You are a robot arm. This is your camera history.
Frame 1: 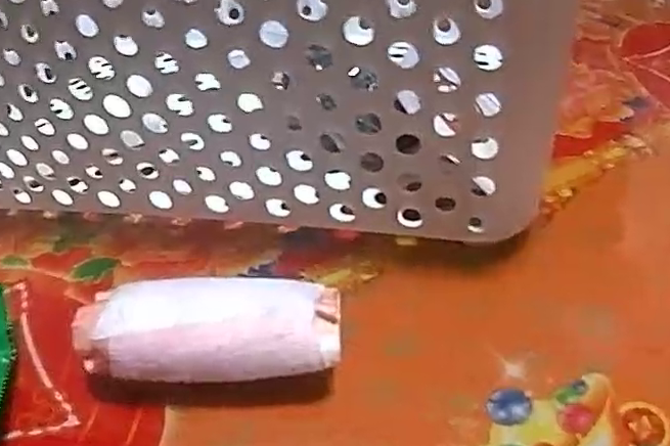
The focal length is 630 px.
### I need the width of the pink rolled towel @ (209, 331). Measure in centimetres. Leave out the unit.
3.1

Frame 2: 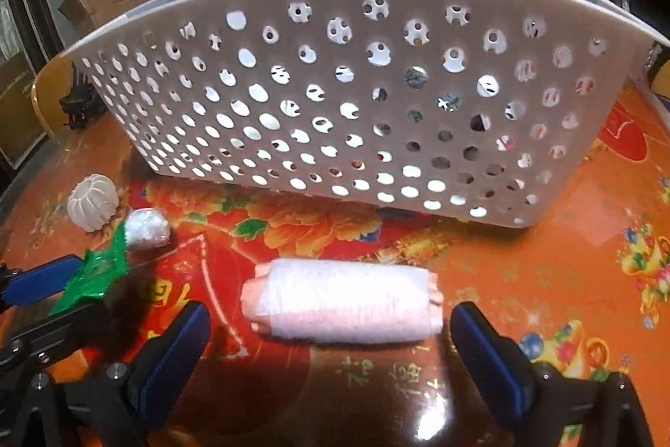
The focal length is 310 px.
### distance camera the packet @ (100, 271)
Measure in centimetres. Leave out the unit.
11.7

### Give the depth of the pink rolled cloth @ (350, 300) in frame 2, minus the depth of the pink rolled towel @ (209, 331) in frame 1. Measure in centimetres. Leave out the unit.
-6.3

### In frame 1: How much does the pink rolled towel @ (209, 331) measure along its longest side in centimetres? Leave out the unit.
7.8

